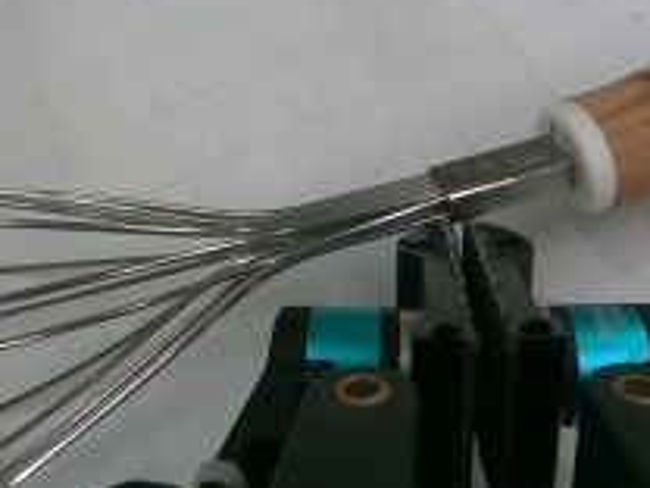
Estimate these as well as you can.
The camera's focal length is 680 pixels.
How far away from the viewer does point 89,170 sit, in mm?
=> 146
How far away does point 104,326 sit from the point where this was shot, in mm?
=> 126
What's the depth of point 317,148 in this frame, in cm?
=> 13.6
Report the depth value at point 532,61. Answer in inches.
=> 5.3
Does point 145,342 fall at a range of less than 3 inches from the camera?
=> no
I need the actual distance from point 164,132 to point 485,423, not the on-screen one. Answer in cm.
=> 9.7
